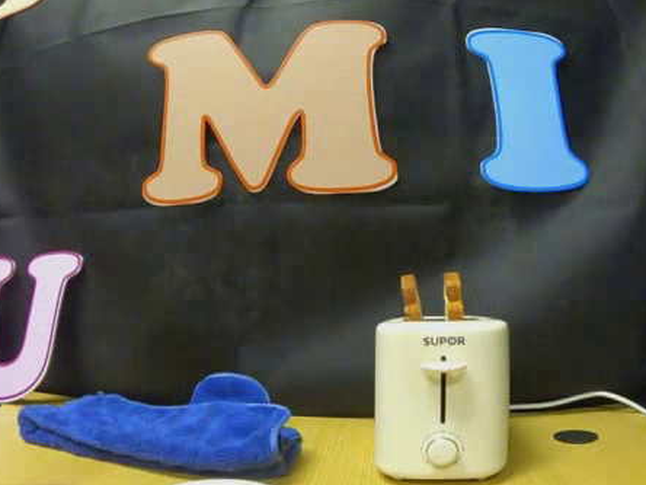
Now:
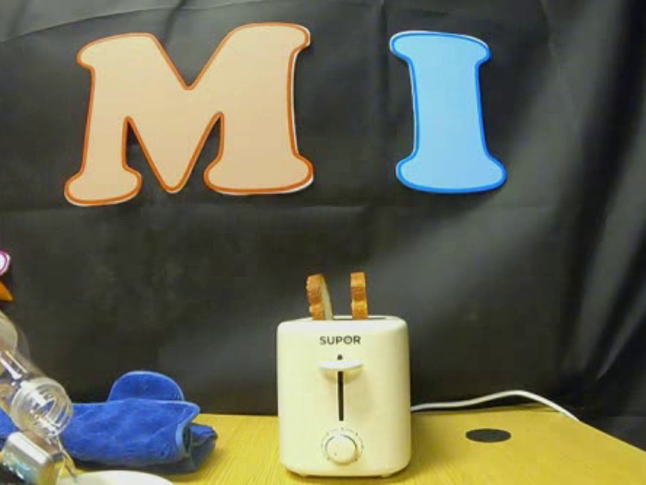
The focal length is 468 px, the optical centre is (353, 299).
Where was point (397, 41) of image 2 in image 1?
[473, 38]
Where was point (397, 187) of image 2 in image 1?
[482, 185]
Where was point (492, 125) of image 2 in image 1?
[573, 123]
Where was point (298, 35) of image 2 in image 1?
[374, 33]
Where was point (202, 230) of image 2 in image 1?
[286, 230]
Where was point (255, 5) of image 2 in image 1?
[325, 2]
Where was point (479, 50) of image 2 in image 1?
[554, 47]
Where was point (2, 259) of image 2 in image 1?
[74, 261]
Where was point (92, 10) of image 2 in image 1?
[157, 9]
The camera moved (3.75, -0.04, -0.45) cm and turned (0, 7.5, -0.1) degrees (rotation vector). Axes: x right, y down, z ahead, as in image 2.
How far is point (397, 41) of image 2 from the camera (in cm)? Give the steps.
Same point in image 1: (473, 38)
Lens distortion: too large to triangulate
Depth ≈ 66.1 cm
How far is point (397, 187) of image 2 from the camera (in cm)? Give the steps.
Same point in image 1: (482, 185)
Lens distortion: too large to triangulate
Depth ≈ 66.4 cm
